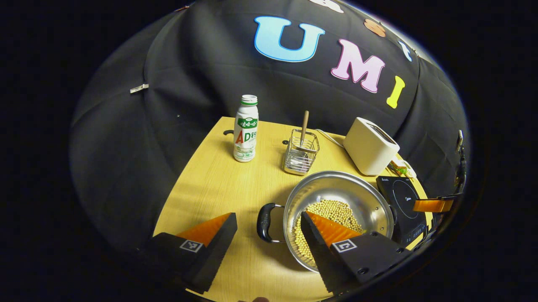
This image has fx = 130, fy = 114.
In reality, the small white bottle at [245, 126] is 2.1 inches wide.
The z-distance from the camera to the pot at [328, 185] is 11.2 inches.
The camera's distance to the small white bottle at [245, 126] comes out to 11.8 inches.
